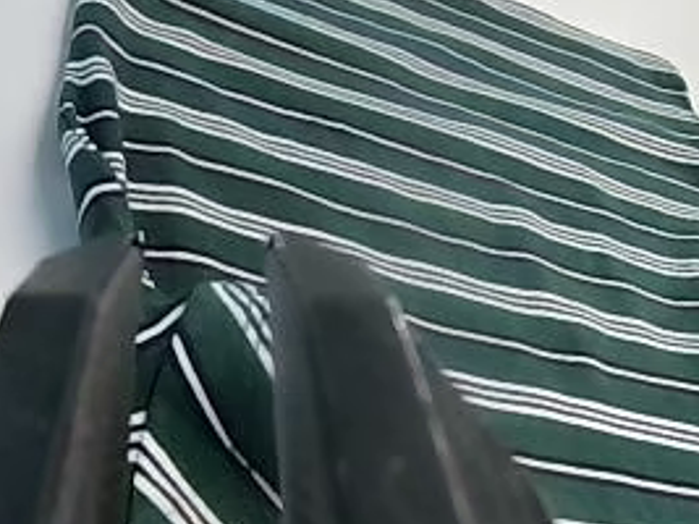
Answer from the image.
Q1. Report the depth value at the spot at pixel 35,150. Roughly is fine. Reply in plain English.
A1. It's 20 centimeters away.

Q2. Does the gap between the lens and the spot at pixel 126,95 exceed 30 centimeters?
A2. No

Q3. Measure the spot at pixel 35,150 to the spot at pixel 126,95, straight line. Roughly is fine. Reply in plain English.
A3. It comes to 3 centimeters.

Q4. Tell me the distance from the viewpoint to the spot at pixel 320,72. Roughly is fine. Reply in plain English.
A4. 29 centimeters from the camera.

